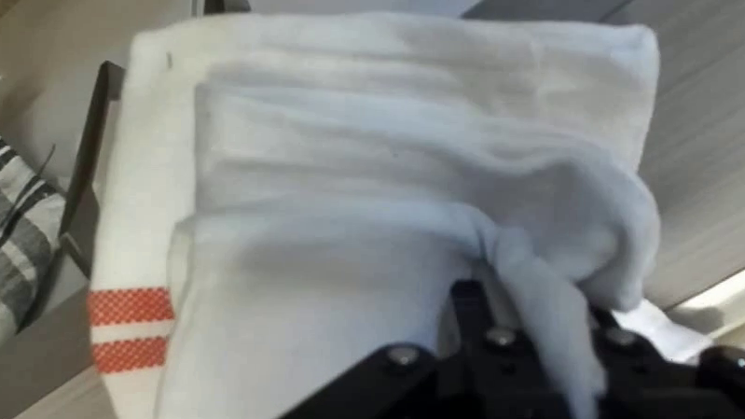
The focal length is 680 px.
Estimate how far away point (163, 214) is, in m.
0.170
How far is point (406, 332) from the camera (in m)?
0.163
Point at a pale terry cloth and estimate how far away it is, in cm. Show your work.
Pixel: (358, 153)
Edge pixels: (97, 259), (652, 255)
Apparent size = √((652 - 97)² + (259 - 255)²) = 555 px
Real size ≈ 13.4 cm
Depth = focal length × real size / apparent size = 680 × 13.4 / 555 = 16.4 cm
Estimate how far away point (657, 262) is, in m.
0.211
